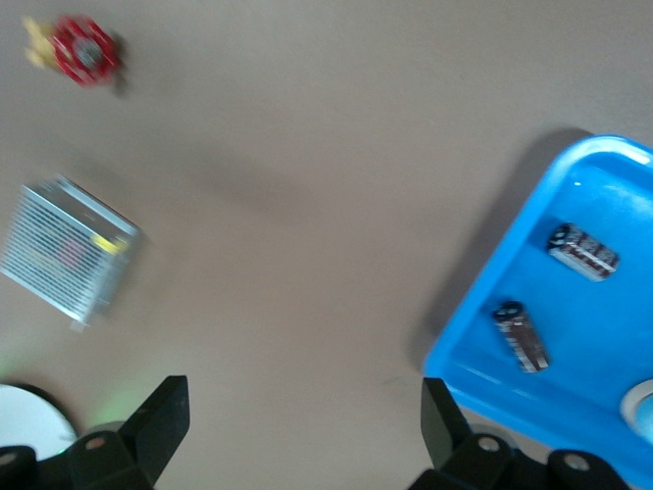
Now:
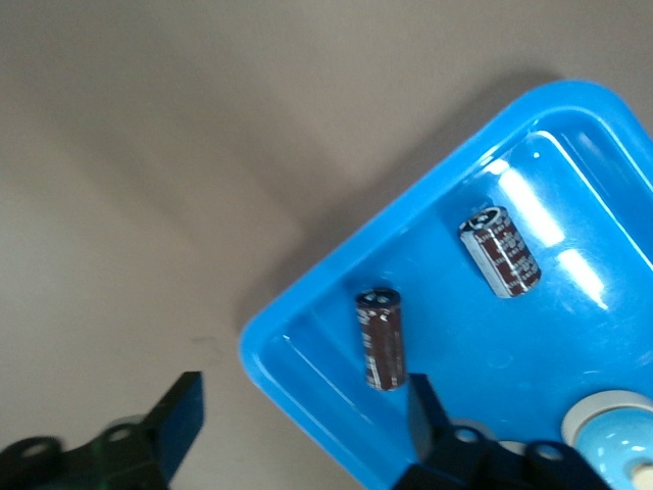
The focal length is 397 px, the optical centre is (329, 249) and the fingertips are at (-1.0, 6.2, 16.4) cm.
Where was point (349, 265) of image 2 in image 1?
[481, 297]
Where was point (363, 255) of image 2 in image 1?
[488, 287]
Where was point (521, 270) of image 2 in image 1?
[603, 259]
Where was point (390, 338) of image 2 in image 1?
[529, 334]
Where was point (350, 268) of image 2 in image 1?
[482, 298]
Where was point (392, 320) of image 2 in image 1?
[526, 322]
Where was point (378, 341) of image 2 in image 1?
[522, 339]
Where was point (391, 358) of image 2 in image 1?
[535, 348]
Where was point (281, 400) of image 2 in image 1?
[466, 403]
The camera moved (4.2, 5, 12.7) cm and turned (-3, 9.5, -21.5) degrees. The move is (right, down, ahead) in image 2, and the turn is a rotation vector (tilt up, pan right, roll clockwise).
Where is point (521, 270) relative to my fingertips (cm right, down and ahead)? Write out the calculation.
Match in image 1: (603, 259)
Lens distortion: small
Corrected for the turn = (603, 259) rotated by (3, -9.5, 21.5) degrees = (499, 318)
Shift in y = 318 - 270 = 48 px
Pixels from centre = 318 - 249 = 69 px
Depth = (focal length * move down - pixels from centre * move ahead) / shift = (397 * 5 - 69 * 12.7) / 48 = (1985 - 876.3) / 48 = 1108.7 / 48 = 23.1 cm
Right of the camera = (x - centre x) * depth / focal length = (521 - 329) * 23.1 / 397 = 11.2 cm
Down from the camera = (y - centre y) * depth / focal length = (270 - 249) * 23.1 / 397 = 1.2 cm
From the fingertips = (right, down, depth) - fingertips = (11.2, 1.2, 23.1) - (-1.0, 6.2, 16.4) = (12.2, -5.0, 6.7) cm
Between the fingers? no
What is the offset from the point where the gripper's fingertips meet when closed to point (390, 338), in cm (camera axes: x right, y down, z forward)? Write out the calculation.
Match in image 1: (529, 334)
Lens distortion: small
Corrected for the turn = (529, 334) rotated by (3, -9.5, 21.5) degrees = (414, 359)
Shift in x = 414 - 390 = 24 px
Pixels from centre = 414 - 329 = 85 px
Depth = (focal length * move right - pixels from centre * move ahead) / shift = (397 * 4.2 - 85 * 12.7) / 24 = (1667.4 - 1079.5) / 24 = 587.9 / 24 = 24.5 cm
Right of the camera = (x - centre x) * depth / focal length = (390 - 329) * 24.5 / 397 = 3.8 cm
Down from the camera = (y - centre y) * depth / focal length = (338 - 249) * 24.5 / 397 = 5.5 cm
From the fingertips = (right, down, depth) - fingertips = (3.8, 5.5, 24.5) - (-1.0, 6.2, 16.4) = (4.8, -0.7, 8.1) cm
Between the fingers? no
